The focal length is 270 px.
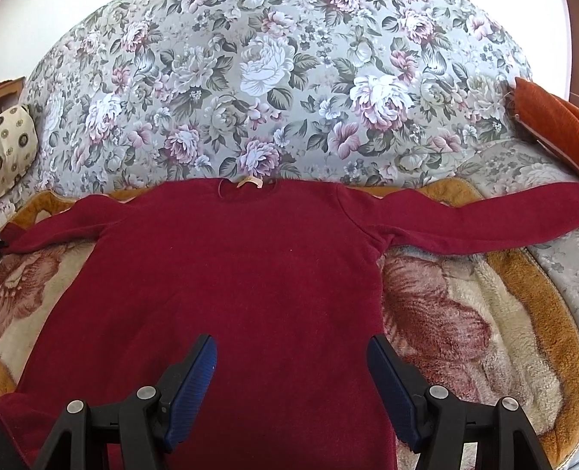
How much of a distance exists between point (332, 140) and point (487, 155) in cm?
30.5

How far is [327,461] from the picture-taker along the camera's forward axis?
4.45 inches

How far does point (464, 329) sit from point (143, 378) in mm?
270

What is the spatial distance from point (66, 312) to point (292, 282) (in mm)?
248

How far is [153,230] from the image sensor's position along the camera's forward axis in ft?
1.06

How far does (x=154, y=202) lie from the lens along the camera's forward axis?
1.308 feet

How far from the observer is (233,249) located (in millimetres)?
281

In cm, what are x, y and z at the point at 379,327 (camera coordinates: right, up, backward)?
(7.1, -7.1, -19.0)

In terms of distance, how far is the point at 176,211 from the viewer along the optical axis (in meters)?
0.37

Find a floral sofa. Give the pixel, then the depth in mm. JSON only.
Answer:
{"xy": [286, 74], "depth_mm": 434}

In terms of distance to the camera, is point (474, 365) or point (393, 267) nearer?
point (474, 365)

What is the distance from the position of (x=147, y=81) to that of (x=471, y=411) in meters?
0.67

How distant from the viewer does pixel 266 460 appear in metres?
0.12

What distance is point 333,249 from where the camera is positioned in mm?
274

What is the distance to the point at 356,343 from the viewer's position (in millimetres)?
183

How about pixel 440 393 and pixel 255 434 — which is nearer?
pixel 440 393

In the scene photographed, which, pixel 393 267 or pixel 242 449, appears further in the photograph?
pixel 393 267

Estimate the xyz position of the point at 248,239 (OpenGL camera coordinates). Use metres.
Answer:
(-0.046, -0.005, -0.295)

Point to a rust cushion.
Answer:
(578, 129)
